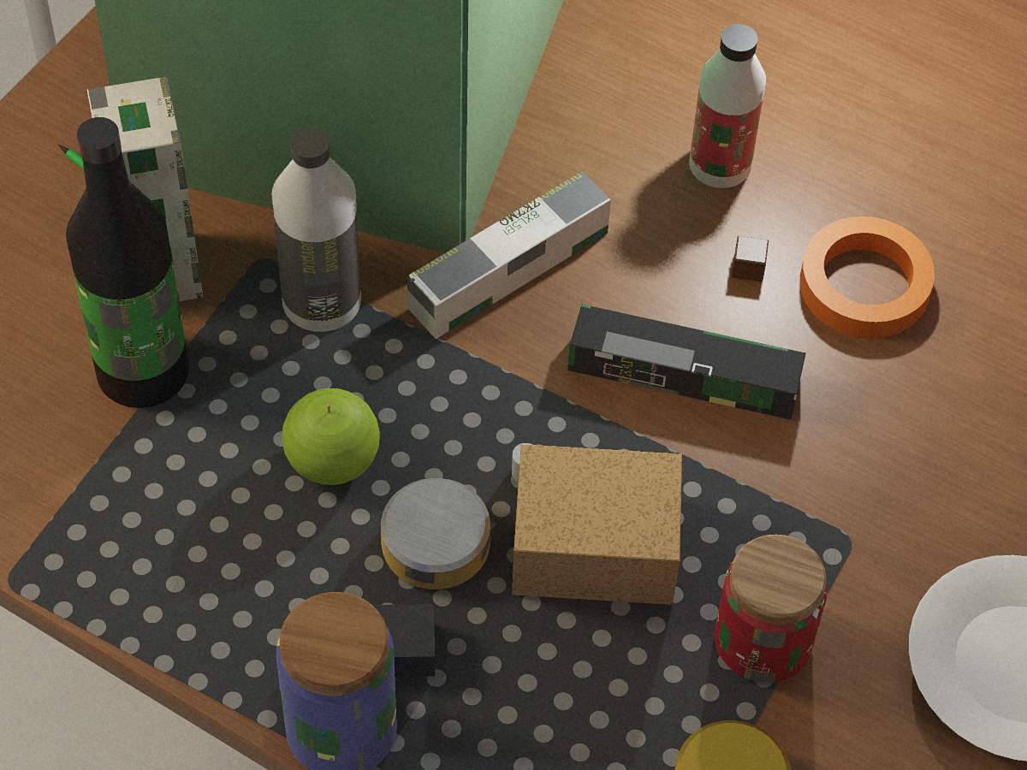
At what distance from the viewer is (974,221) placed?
204.6cm

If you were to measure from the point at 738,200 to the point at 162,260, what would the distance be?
537 millimetres

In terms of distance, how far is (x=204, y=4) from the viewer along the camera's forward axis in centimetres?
183.9

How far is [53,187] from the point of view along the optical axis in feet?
6.70

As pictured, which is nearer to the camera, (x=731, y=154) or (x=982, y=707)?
(x=982, y=707)

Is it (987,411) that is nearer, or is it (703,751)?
(703,751)

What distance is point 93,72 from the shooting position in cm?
211.7

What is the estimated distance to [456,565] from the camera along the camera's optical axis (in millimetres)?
1804

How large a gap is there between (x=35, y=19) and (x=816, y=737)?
1553mm

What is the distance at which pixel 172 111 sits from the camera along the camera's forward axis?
182.8 centimetres

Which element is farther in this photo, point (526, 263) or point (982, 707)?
point (526, 263)

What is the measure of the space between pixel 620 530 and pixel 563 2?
2.002ft

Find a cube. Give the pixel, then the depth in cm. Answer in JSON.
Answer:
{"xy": [750, 258], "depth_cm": 198.3}

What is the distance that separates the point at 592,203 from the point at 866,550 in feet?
1.23

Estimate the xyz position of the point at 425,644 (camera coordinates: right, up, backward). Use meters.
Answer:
(-0.066, -0.195, -1.765)

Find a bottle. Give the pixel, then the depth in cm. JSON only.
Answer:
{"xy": [125, 278], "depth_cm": 177.1}

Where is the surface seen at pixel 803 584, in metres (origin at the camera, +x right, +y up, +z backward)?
(0.211, -0.146, -1.718)

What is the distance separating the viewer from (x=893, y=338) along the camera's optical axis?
6.476 feet

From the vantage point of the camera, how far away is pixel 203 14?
1.85m
